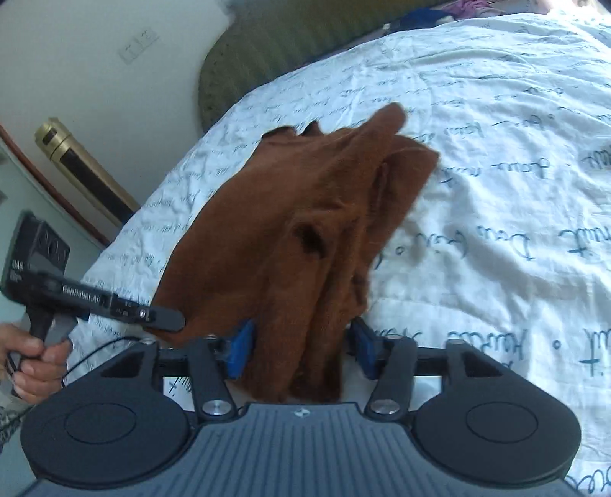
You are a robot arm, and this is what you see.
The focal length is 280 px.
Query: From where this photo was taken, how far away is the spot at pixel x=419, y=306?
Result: ~14.8cm
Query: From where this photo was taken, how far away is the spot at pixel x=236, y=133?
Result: ~55.9cm
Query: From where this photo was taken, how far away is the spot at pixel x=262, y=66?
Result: ~100.8cm
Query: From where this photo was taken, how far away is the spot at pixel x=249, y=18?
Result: ~87.3cm
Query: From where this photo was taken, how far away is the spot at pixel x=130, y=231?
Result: ~53.9cm
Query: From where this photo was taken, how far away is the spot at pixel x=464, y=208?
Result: ~16.2cm
